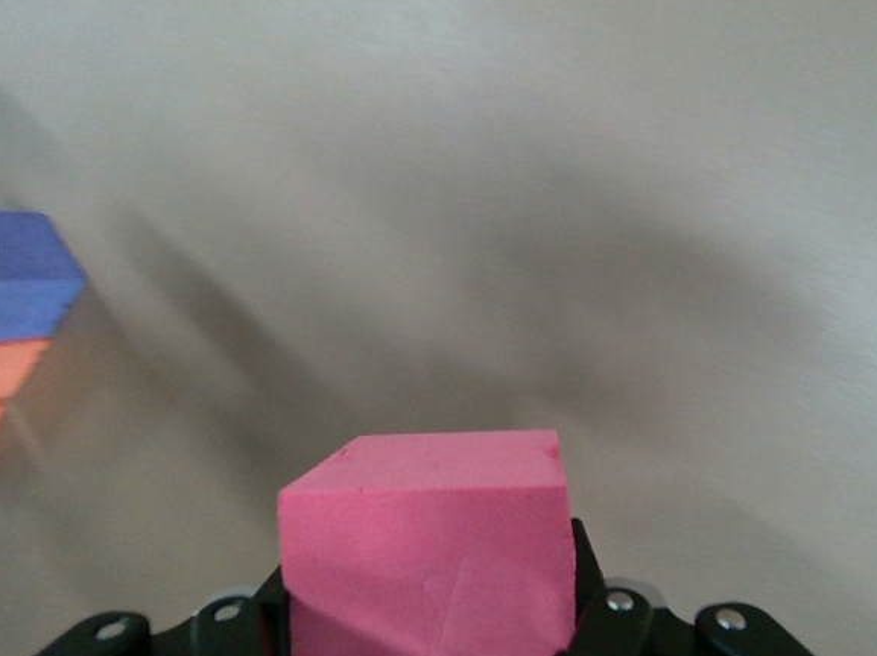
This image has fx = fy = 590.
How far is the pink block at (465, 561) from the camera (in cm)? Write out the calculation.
Actual span ≈ 5.9 cm
Opposite edges: (281, 561), (573, 561)
Span in pixels = 573 - 281 = 292 px
Depth = focal length · actual span / span in pixels = 590 · 5.9 / 292 = 11.9 cm
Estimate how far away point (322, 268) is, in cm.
29.8
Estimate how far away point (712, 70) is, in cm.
22.1
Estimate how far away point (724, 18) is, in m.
0.218
